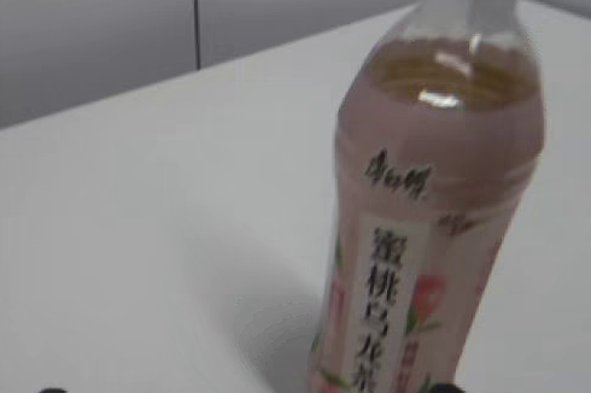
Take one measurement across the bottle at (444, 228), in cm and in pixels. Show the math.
Physical size: about 5.3 cm
Opposite edges: (337, 217), (505, 235)
Size in the image = sqrt((505 - 337)^2 + (235 - 217)^2) = 169 px
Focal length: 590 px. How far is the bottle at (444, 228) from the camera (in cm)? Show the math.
Distance from the camera = focal length * physical size / size in the image = 590 * 5.3 / 169 = 18.5 cm
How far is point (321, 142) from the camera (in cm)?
47.2
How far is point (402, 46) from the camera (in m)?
0.17
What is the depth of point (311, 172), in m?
0.44
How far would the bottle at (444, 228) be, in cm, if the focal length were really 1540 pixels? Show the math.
Distance from the camera = focal length * physical size / size in the image = 1540 * 5.3 / 169 = 48.3 cm
